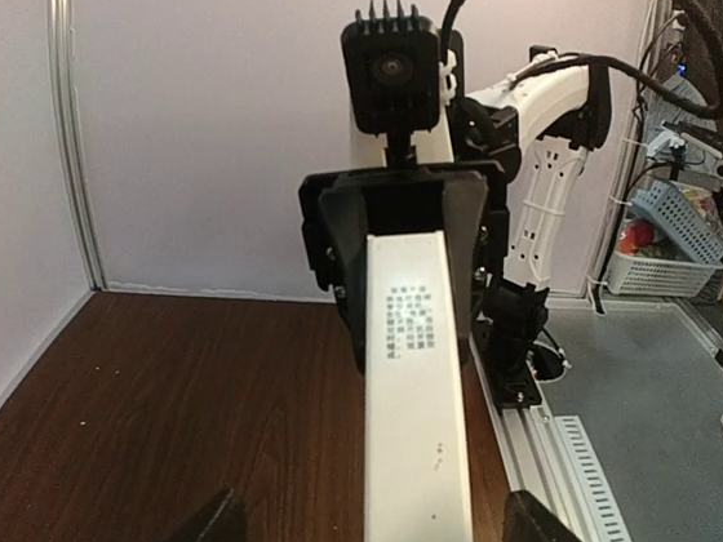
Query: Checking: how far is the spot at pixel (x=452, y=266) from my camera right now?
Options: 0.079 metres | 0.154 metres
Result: 0.154 metres
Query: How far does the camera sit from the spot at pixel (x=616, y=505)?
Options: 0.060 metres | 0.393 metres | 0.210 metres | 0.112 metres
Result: 0.393 metres
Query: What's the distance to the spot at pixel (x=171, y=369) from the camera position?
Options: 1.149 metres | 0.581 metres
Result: 0.581 metres
